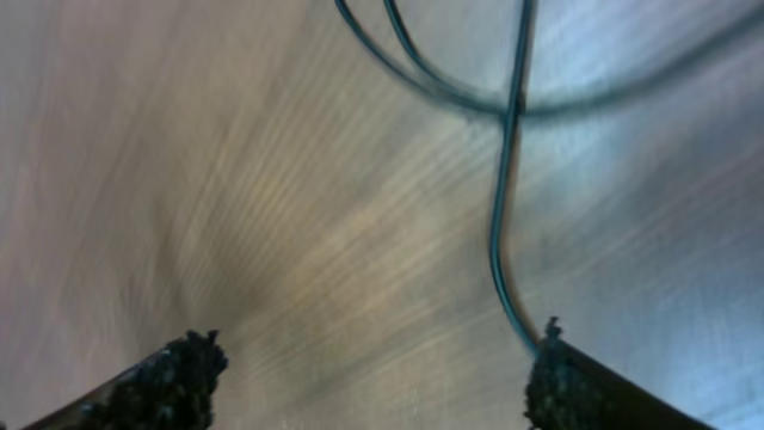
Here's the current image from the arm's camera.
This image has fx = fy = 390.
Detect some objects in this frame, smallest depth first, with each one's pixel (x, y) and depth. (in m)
1. black cable: [439, 87], 0.196 m
2. black cable: [438, 87], 0.197 m

